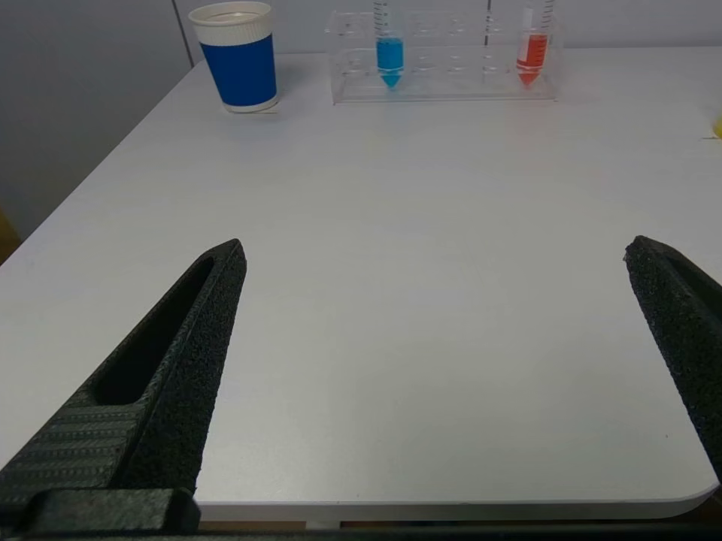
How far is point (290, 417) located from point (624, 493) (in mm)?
154

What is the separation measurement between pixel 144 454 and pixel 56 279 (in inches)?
12.35

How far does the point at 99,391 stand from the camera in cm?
7.9

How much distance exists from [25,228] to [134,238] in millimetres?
853

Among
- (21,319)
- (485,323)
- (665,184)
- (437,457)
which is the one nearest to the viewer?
(437,457)

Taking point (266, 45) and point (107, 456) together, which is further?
point (266, 45)

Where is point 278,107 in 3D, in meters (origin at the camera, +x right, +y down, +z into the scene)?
(-0.087, -0.175, 0.527)

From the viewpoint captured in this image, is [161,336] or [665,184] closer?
[161,336]

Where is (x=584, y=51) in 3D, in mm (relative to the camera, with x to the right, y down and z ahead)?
(295, -289, 610)

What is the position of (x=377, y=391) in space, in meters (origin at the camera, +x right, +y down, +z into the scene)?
(0.009, 0.061, 0.247)

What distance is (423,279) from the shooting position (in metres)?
0.31

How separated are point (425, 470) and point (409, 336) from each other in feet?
0.26

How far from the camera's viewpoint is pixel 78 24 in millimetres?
725

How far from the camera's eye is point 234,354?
275mm

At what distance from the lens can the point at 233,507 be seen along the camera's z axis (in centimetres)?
21.3

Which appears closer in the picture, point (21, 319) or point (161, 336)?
point (161, 336)

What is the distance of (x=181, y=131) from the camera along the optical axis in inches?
19.47

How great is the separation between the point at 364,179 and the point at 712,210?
267 millimetres

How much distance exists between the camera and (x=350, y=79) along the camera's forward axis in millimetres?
531

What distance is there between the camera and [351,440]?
0.750 ft

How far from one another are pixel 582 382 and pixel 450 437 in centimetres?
7.5

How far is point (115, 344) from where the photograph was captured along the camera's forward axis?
0.29m

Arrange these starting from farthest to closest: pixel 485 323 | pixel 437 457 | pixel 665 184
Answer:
pixel 665 184 → pixel 485 323 → pixel 437 457
